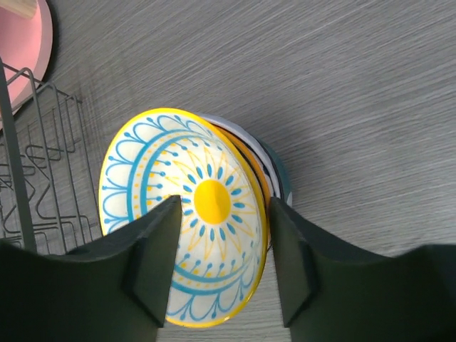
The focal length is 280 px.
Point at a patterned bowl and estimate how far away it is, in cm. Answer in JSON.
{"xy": [168, 152], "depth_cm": 18.9}
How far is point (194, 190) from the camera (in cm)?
19.8
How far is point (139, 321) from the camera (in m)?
0.09
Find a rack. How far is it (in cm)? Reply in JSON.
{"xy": [41, 208], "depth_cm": 41.4}
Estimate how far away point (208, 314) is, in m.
0.15
